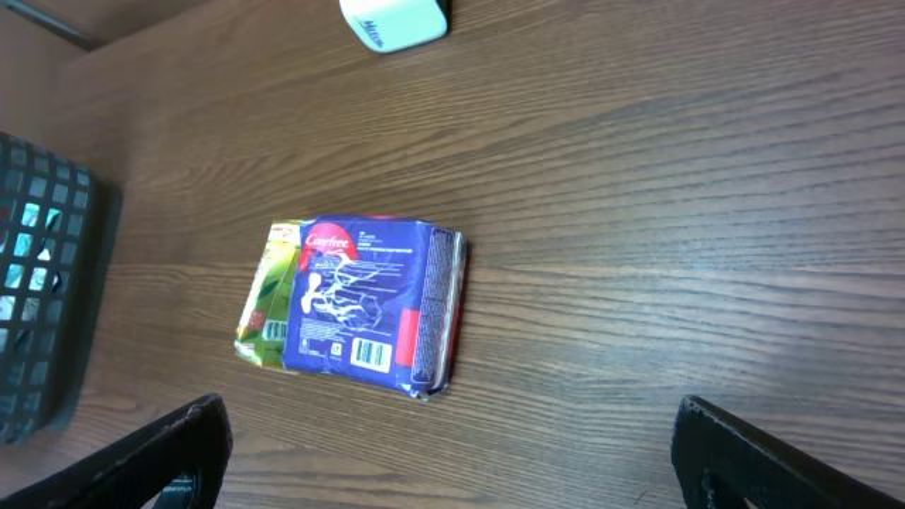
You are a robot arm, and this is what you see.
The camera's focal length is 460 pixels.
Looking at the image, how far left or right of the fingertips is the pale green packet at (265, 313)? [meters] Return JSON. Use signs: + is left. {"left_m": 0.153}
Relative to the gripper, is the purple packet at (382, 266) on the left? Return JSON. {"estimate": true}
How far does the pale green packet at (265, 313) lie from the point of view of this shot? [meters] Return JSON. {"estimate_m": 0.379}
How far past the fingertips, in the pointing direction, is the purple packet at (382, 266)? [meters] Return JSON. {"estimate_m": 0.223}
